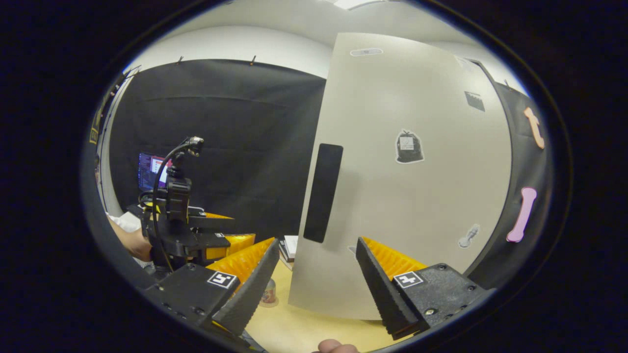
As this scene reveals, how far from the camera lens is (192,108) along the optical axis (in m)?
0.723

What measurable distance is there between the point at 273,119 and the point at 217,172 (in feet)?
1.777

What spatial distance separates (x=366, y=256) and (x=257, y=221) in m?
0.943

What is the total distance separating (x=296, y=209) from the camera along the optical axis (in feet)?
3.490

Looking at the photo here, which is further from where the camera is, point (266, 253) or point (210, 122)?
point (210, 122)

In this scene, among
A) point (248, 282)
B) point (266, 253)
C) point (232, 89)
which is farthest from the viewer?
point (232, 89)

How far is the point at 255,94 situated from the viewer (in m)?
0.908

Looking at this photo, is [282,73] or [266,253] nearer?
[266,253]

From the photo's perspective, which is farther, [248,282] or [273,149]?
[273,149]

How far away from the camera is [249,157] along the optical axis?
0.902 metres

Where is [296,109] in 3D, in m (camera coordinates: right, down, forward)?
(-0.127, -0.553, 0.967)

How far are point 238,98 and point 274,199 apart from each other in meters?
0.862

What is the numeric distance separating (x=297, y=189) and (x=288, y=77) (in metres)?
0.930

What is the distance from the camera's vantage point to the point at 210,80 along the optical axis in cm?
71.7

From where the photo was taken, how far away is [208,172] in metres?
0.910

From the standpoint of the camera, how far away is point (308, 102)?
987 millimetres

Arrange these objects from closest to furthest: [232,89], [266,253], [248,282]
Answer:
[248,282]
[266,253]
[232,89]

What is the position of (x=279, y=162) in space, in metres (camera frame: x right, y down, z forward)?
(-0.225, -0.128, 0.963)

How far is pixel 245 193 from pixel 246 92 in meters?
0.811

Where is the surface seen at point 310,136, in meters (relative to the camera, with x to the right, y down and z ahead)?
(-0.030, -0.345, 1.037)

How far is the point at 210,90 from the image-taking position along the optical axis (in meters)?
0.758

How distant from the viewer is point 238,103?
0.885m

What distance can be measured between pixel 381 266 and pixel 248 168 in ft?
3.115
